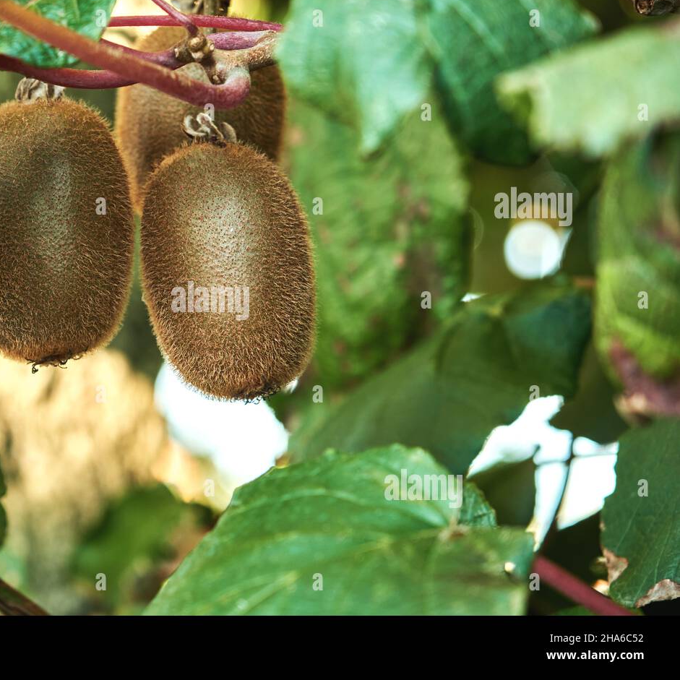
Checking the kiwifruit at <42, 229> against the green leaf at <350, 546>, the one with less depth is the green leaf.
